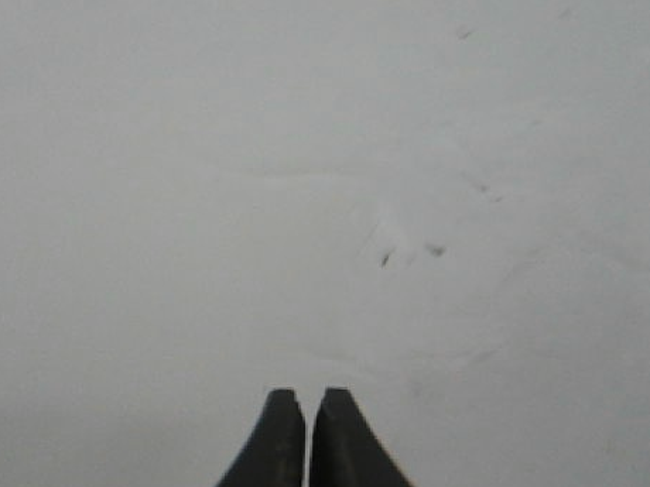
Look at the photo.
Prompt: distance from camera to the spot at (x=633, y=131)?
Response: 0.230 meters

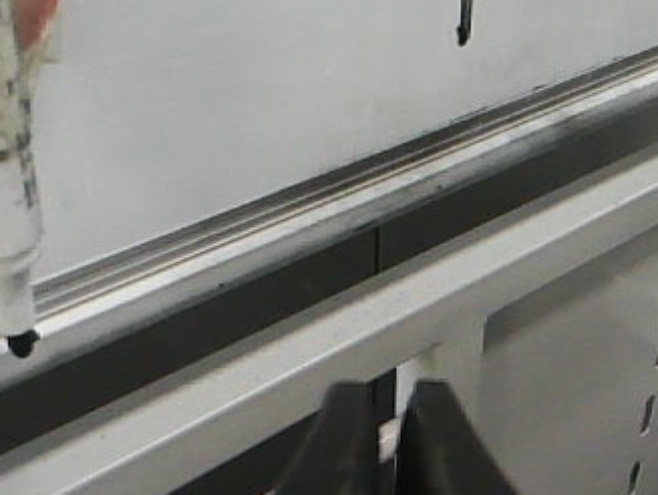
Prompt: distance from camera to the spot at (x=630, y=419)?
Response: 0.452 meters

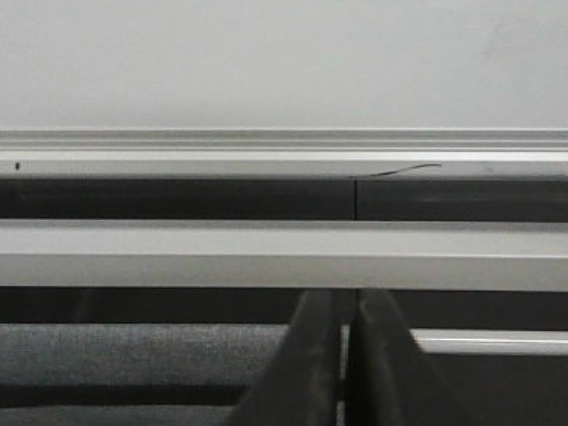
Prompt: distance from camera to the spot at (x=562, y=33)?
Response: 0.221 meters

